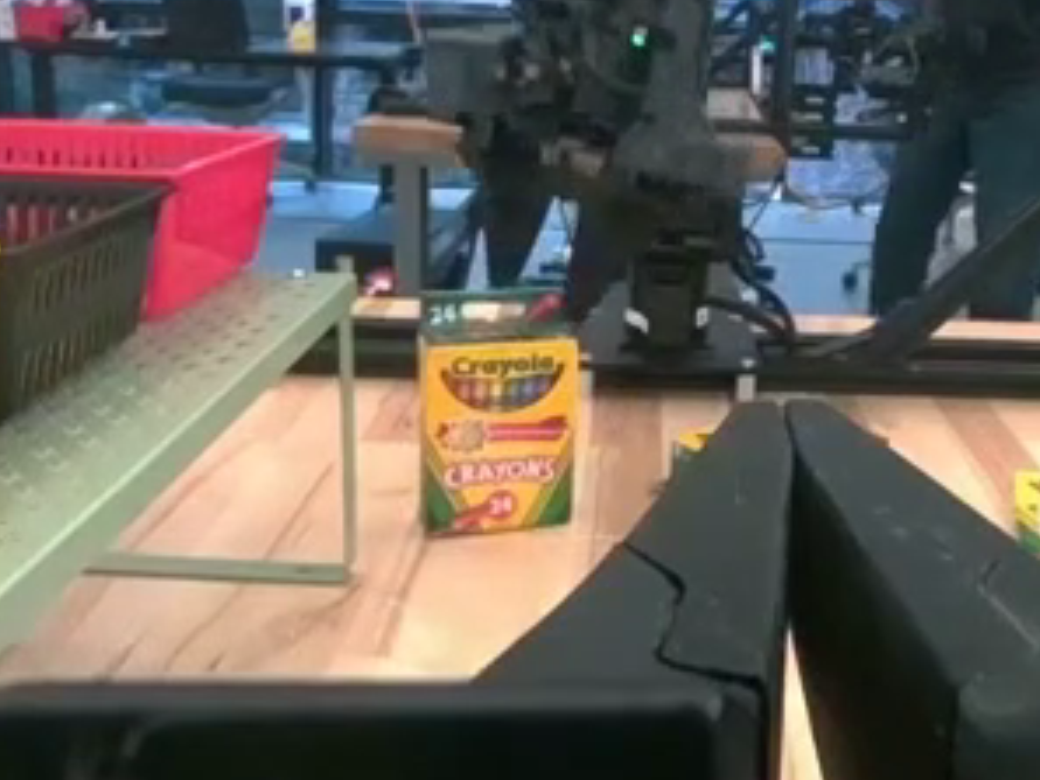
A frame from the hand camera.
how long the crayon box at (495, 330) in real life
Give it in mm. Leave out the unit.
117

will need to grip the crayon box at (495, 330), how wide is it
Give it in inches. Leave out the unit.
2.9

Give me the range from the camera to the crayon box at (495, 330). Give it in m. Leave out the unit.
0.549

